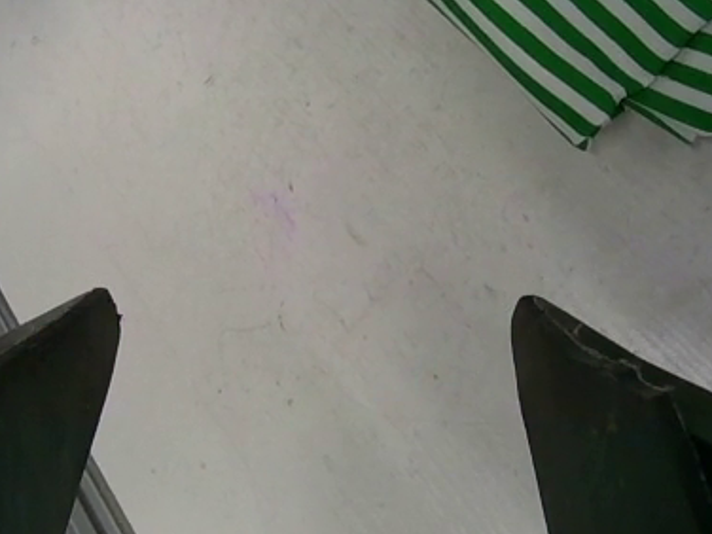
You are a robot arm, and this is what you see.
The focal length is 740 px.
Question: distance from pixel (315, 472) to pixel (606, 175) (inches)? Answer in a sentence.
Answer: distance from pixel (315, 472) to pixel (606, 175) is roughly 6.6 in

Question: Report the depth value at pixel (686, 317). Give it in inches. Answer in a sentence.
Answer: The camera is separated from pixel (686, 317) by 8.7 in.

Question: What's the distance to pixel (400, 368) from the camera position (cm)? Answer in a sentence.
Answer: The range from the camera to pixel (400, 368) is 28.2 cm.

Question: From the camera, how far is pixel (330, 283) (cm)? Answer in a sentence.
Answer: From the viewpoint of this photo, pixel (330, 283) is 29.8 cm away.

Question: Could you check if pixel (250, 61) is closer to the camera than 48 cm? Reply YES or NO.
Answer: YES

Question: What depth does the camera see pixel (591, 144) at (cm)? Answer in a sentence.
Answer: The distance between the lens and pixel (591, 144) is 23.3 cm.

